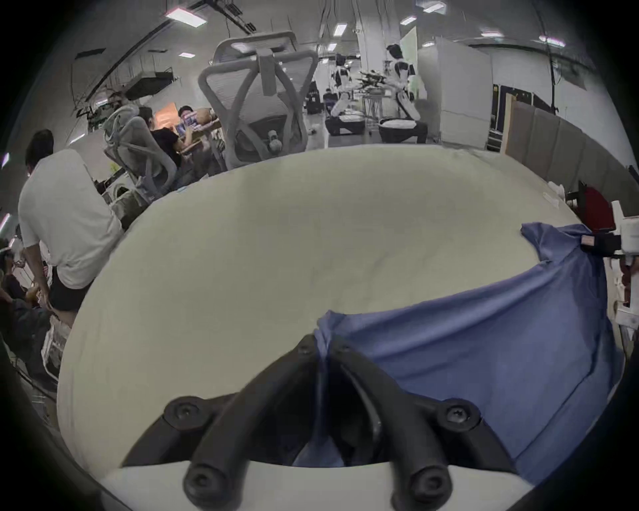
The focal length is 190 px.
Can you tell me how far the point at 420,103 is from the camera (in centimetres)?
225.7

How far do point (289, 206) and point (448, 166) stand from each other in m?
0.526

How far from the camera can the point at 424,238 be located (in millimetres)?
274

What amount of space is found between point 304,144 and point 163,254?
902 millimetres

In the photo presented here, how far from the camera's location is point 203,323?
221mm

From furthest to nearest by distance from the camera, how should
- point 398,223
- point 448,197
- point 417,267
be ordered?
point 448,197, point 398,223, point 417,267

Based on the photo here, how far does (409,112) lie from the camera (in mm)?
2001

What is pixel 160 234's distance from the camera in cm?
43.8

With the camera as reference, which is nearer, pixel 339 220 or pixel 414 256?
pixel 414 256

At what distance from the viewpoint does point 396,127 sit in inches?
81.46

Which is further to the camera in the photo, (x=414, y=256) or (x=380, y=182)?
(x=380, y=182)

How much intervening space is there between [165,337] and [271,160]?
716mm

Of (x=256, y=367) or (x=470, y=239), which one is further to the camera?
(x=470, y=239)

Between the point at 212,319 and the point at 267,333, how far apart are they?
0.289 ft

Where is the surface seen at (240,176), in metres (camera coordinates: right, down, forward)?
(-0.292, -0.294, 0.621)

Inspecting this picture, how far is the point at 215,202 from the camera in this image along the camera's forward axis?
19.42 inches

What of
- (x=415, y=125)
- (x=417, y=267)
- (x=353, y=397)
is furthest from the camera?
(x=415, y=125)

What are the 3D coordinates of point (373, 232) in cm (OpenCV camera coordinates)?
(8.7, -3.8, 29.9)

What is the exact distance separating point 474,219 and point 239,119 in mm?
931

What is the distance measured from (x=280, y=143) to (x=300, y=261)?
774mm

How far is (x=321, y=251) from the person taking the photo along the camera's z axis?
0.285 m

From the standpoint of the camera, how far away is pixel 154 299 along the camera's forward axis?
261 mm

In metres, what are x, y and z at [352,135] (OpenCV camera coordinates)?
(0.568, -2.092, 2.841)
